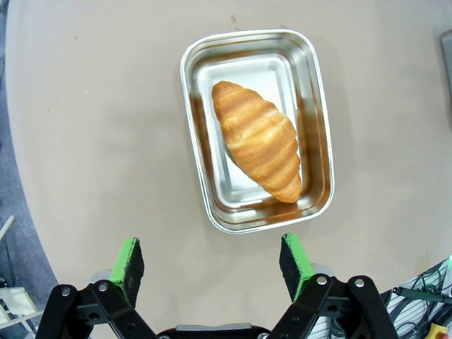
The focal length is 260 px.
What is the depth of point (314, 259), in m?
0.32
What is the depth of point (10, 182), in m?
1.18
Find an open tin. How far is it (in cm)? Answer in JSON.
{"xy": [320, 98], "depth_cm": 24.5}
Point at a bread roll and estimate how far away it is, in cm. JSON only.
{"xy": [256, 140], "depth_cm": 25.0}
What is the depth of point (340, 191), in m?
0.30
